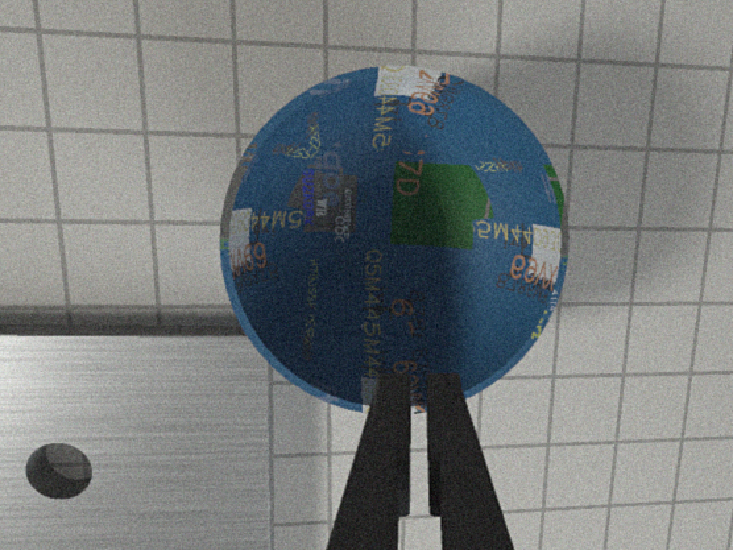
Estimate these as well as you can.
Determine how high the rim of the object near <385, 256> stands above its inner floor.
6.0 cm
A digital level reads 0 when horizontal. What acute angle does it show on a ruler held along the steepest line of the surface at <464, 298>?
46°
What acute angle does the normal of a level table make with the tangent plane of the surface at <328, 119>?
24°
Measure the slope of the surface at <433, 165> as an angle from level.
40°
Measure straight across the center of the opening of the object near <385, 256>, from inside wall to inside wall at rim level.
12.3 cm
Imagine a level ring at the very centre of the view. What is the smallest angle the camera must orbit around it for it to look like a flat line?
80°
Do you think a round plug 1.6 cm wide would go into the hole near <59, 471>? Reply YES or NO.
YES
